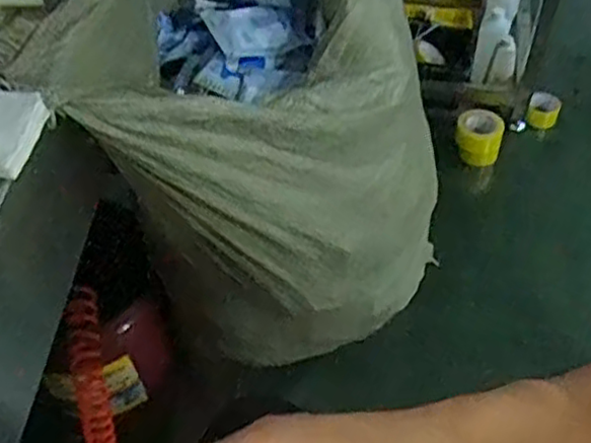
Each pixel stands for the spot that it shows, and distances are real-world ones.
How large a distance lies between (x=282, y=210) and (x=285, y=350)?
0.374 m

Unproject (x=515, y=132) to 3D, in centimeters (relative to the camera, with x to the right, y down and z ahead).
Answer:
(58.3, -23.6, 188.2)

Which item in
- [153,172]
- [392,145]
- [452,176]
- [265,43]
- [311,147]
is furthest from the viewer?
[452,176]

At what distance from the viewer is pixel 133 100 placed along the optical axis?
2.141 feet

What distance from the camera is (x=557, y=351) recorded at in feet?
5.076

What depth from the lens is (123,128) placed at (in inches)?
25.45

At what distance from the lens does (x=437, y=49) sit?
198.9cm

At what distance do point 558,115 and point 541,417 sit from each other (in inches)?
66.93

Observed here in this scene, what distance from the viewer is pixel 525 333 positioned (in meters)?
1.658

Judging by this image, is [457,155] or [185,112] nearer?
[185,112]

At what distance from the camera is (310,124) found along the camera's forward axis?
0.804 metres

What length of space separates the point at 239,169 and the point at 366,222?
0.246 m

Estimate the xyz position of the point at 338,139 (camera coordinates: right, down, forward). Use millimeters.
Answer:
(50, -95, 831)

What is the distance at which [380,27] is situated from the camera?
35.51 inches

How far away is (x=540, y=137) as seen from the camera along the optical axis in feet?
6.302

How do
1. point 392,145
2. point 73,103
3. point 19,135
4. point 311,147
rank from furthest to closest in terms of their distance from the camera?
1. point 392,145
2. point 311,147
3. point 73,103
4. point 19,135

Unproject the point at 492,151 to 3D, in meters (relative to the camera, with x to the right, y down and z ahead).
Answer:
(0.500, -0.177, 1.805)

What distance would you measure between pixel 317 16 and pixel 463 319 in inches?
32.03

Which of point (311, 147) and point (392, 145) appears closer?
point (311, 147)

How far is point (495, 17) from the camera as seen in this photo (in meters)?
1.914

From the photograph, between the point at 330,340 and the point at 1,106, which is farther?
the point at 330,340

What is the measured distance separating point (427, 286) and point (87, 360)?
750 mm

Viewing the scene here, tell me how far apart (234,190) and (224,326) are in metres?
0.380
